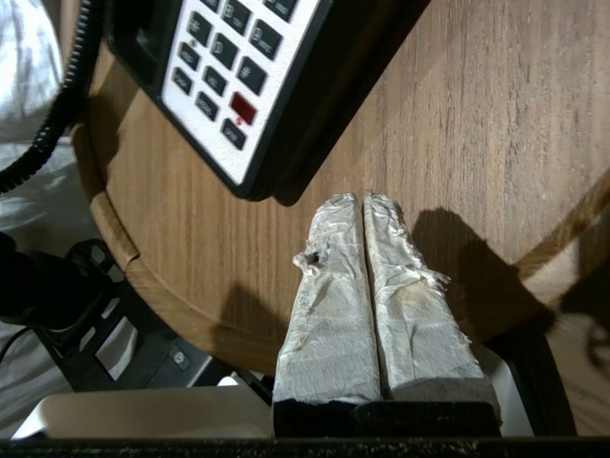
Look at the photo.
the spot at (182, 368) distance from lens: 45cm
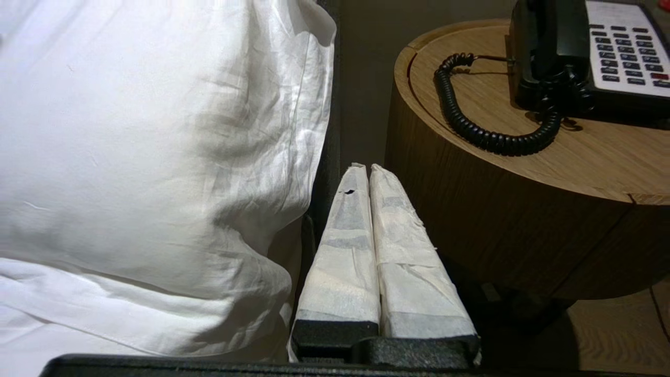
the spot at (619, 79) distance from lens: 36cm
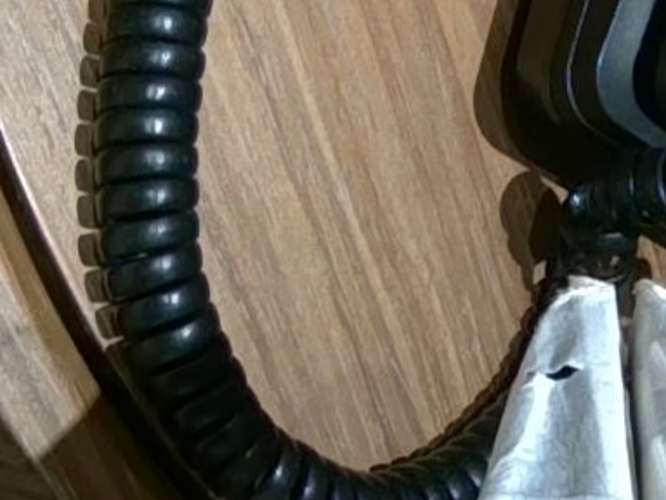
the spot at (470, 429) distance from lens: 22cm
